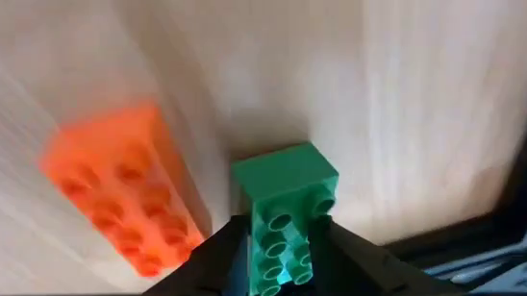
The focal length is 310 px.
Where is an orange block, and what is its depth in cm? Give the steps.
Location: (121, 187)
Opposite edges: (83, 213), (185, 170)
Apparent size = √((185 − 83)² + (213 − 170)²) = 111 px
True size ≈ 3.4 cm
Depth = focal length × true size ÷ apparent size = 310 × 3.4 ÷ 111 = 9.5 cm
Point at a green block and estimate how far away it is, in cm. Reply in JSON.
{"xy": [282, 226], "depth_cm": 10.1}
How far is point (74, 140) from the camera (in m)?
0.089
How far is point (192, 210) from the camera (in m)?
0.109
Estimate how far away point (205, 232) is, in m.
0.122
